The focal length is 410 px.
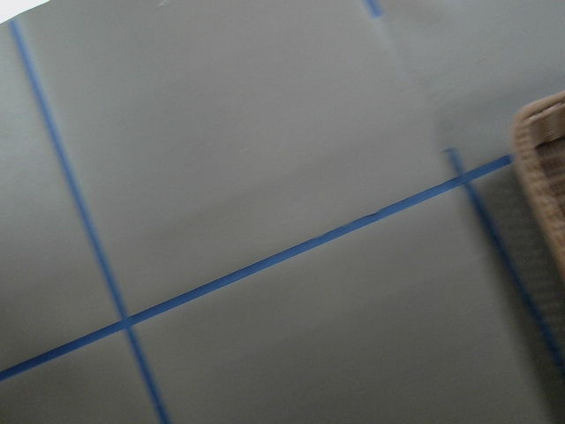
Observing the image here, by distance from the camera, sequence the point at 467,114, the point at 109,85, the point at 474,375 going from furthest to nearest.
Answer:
the point at 109,85
the point at 467,114
the point at 474,375

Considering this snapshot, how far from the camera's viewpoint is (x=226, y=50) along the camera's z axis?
47.5 cm

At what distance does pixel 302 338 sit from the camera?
1.431 feet

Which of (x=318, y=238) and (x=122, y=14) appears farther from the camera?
(x=122, y=14)

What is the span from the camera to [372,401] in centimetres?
42.3

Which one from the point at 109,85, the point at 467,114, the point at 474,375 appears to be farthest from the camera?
the point at 109,85

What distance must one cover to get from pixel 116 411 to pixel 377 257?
0.33m

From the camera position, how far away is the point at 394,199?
441 mm

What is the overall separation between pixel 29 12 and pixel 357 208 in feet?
1.53

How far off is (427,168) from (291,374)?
262mm

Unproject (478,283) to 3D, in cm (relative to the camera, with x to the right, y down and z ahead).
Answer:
(20.0, 7.1, 42.0)

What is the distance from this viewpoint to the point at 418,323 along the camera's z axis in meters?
0.42

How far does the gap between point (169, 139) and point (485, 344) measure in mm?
401

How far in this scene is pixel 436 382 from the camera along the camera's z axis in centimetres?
41.7

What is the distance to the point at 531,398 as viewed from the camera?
402mm

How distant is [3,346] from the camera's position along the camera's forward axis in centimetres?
46.3

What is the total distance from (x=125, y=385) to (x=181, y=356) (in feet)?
0.23

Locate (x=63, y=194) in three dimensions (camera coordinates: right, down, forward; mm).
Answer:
(-254, -23, 475)

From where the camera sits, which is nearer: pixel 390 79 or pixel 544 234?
pixel 544 234

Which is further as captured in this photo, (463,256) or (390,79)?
(390,79)

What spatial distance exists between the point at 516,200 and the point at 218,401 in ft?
1.24

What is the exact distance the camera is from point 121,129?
476 millimetres

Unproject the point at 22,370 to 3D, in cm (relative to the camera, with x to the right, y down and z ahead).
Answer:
(-29.2, 17.5, 45.8)
